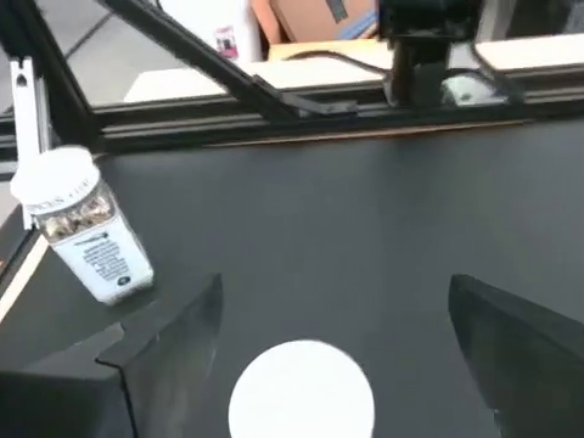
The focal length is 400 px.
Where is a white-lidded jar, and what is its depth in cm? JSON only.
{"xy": [60, 189], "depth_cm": 22.2}
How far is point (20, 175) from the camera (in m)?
0.23
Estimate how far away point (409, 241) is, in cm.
30.0
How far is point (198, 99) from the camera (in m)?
0.45
